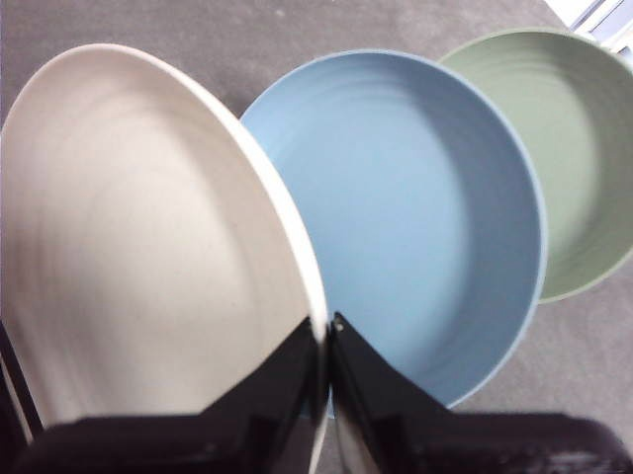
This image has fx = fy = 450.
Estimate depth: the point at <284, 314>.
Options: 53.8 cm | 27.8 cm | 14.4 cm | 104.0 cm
14.4 cm

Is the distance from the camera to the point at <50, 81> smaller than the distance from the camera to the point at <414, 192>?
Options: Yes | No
Yes

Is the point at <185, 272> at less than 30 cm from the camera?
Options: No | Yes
Yes

